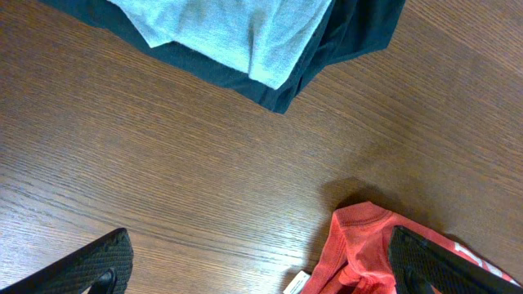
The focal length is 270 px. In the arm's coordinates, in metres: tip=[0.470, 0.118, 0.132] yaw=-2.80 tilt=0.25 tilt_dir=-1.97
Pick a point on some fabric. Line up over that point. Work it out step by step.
Fabric: pixel (353, 270)
Going straight down, the gripper lands at: (234, 144)
Offset right in the image ≈ 0.106 m
Offset up in the image ≈ -0.115 m
Image right, in the arm's axes = (cos(yaw), sin(yaw)) = (cos(-2.80), sin(-2.80)) = (-0.942, -0.335)
Image up, in the arm's axes = (-sin(yaw), cos(yaw)) = (0.335, -0.942)
Move = offset right × image right + offset up × image up = 0.106 × (-0.942, -0.335) + (-0.115) × (0.335, -0.942) = (-0.138, 0.073) m
Target = tip + move = (0.470, 0.118) + (-0.138, 0.073) = (0.332, 0.191) m
Distance to move = √((-0.138)² + 0.073²) = 0.156 m
Lined up before moving (within 0.02 m)? 0.156 ≥ 0.02, so no
